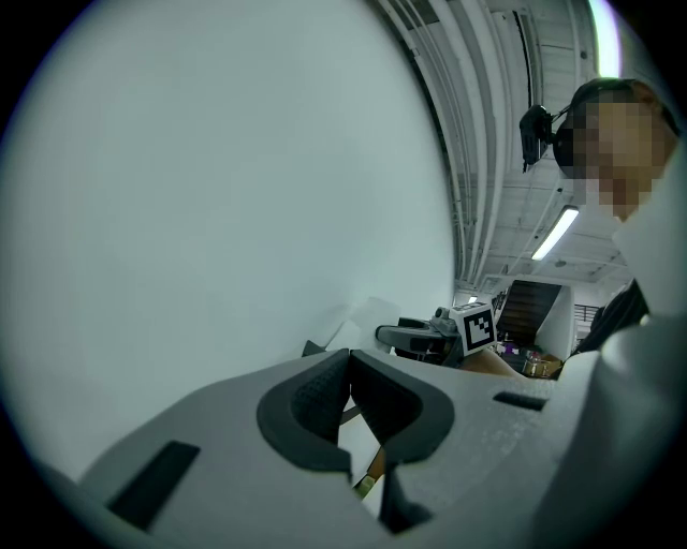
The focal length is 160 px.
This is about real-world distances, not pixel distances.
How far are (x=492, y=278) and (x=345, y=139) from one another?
444.5 cm

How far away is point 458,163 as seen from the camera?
1145mm

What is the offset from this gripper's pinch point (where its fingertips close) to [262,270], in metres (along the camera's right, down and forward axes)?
(-0.096, -0.056, 0.050)

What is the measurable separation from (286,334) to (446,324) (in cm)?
24.2

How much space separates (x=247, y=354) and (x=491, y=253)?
12.246 feet

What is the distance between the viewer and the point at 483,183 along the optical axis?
1103 mm

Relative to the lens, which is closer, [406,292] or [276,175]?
[276,175]

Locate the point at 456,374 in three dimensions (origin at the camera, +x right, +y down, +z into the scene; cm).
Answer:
(5.7, 5.2, 6.5)

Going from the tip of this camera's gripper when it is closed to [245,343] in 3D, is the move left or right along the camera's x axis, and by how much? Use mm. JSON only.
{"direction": "left", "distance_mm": 116}

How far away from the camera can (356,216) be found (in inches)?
10.84

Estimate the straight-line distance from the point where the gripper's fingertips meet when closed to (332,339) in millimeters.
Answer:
162

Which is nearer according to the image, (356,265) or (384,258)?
(356,265)

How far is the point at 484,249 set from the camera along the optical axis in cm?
203.4

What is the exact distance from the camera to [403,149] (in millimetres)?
420

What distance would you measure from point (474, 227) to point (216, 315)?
263.0 cm

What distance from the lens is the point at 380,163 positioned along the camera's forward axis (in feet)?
1.050

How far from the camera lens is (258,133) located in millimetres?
128

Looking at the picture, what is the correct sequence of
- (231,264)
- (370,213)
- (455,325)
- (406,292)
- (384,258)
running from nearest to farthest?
(231,264), (455,325), (370,213), (384,258), (406,292)

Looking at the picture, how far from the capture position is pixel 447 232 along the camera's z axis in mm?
1366

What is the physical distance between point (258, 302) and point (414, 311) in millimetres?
648

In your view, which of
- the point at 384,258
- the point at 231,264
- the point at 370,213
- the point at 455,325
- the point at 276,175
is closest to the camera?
the point at 231,264

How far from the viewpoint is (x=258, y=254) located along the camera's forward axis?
0.507 ft

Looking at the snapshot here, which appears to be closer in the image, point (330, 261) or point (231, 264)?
point (231, 264)

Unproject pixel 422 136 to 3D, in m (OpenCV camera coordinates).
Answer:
(0.382, -0.679, 0.619)

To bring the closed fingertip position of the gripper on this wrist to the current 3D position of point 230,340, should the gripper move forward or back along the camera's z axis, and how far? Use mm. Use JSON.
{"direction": "forward", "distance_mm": 27}

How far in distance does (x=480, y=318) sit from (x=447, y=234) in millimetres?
1473

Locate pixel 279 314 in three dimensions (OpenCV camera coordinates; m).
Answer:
(-0.078, 0.050, 0.181)
